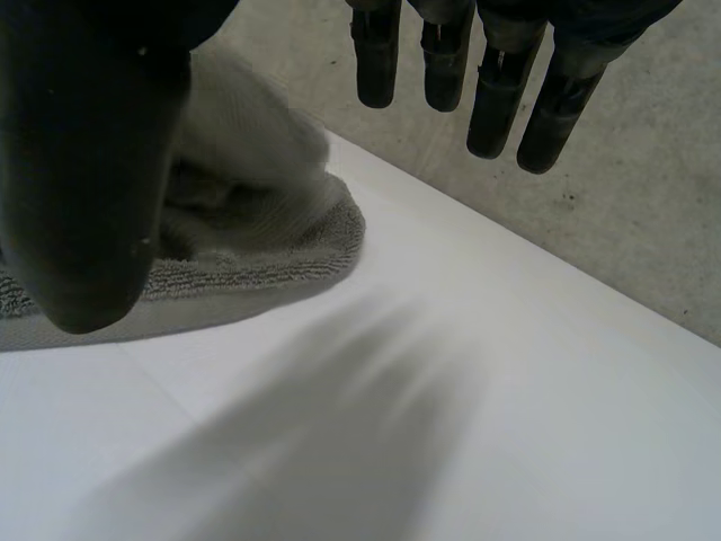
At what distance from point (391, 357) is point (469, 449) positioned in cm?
6.4

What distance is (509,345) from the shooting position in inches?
12.44

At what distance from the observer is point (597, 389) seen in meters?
0.316

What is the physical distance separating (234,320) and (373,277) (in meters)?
0.117

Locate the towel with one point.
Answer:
(260,215)

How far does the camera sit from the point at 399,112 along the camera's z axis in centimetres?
67.4

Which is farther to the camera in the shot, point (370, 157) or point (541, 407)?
point (370, 157)

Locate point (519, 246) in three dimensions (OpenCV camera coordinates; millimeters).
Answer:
(212, -26, 574)

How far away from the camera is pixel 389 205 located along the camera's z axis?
1.667ft

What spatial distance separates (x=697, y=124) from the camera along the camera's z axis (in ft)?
1.621

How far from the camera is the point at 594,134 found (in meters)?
0.548

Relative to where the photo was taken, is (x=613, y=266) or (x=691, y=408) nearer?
(x=691, y=408)

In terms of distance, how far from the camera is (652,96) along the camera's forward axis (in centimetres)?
50.9

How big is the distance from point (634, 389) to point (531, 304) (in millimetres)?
104

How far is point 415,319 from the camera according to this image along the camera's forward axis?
0.983 ft

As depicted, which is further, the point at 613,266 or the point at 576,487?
the point at 613,266

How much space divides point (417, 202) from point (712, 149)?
33.4cm

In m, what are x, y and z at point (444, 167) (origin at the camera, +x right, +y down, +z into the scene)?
(0.130, -0.147, 0.658)
